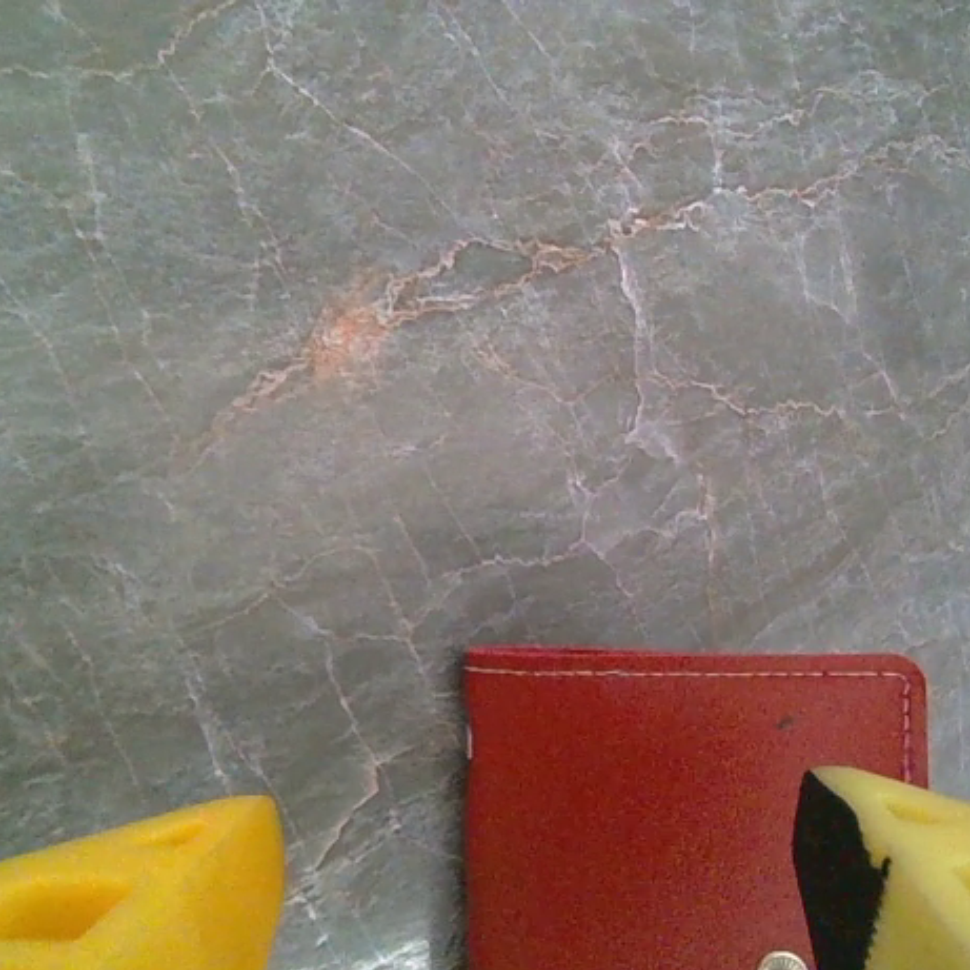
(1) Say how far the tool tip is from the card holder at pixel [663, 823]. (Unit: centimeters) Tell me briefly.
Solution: 5.2 cm from the fingertips.
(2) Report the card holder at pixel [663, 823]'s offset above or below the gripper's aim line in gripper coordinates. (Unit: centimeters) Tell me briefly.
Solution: It's 3.6 cm down.
